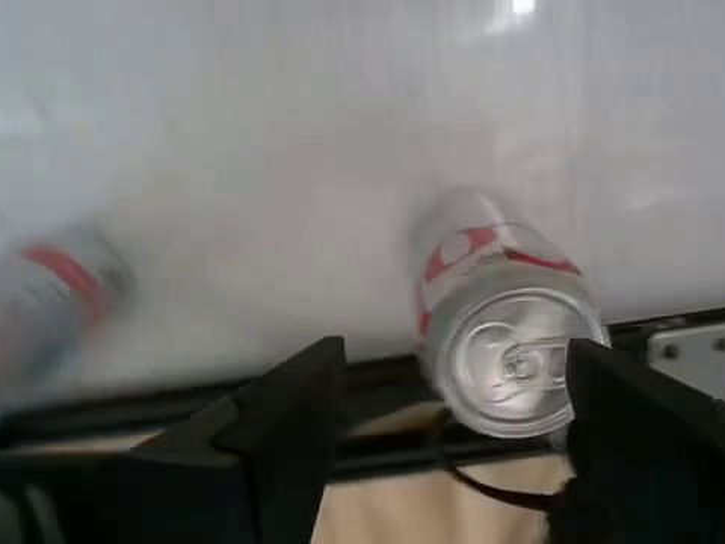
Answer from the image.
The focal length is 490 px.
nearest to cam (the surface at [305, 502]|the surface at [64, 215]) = The surface at [305, 502].
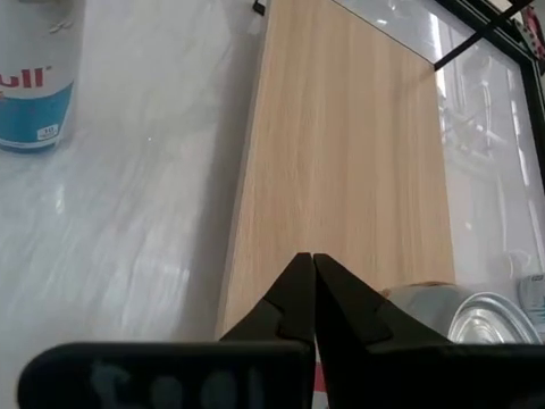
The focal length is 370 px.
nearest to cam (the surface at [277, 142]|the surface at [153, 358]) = The surface at [153, 358].
